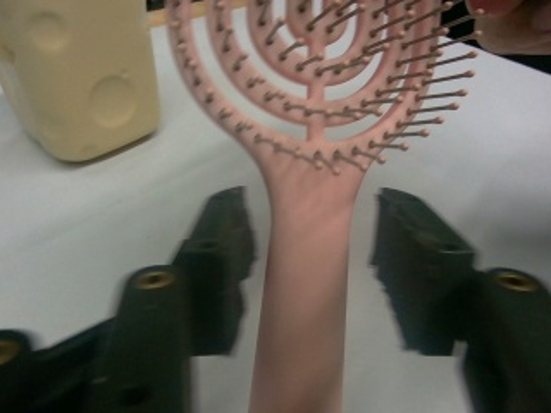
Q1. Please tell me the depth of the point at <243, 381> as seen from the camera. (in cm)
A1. 16.4 cm.

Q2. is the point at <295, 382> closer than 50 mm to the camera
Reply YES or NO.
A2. NO.

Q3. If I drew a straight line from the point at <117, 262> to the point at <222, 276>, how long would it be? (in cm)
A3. 14.5 cm.

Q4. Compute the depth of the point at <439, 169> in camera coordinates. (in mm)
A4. 285 mm.

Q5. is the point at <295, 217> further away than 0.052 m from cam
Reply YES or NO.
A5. YES.

